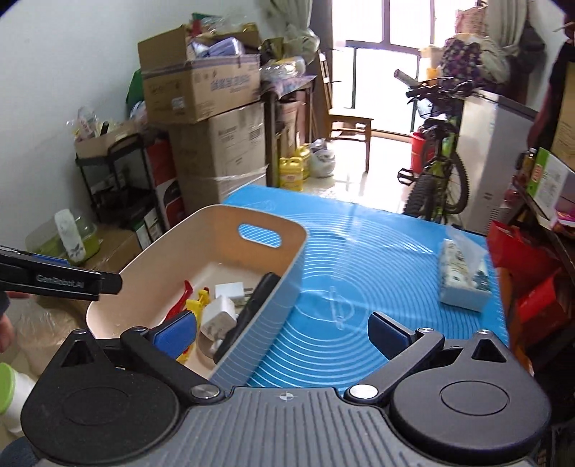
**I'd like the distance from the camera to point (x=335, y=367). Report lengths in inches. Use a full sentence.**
In this image, the depth of point (x=335, y=367) is roughly 13.4in.

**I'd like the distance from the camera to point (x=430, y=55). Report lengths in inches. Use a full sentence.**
In this image, the depth of point (x=430, y=55) is roughly 67.0in.

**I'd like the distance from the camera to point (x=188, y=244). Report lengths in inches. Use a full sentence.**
In this image, the depth of point (x=188, y=244) is roughly 16.9in.

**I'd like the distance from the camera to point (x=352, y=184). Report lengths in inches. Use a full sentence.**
In this image, the depth of point (x=352, y=184) is roughly 71.8in.

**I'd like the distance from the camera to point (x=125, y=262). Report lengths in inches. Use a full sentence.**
In this image, the depth of point (x=125, y=262) is roughly 38.2in.

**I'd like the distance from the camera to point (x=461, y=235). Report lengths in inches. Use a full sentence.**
In this image, the depth of point (x=461, y=235) is roughly 15.4in.

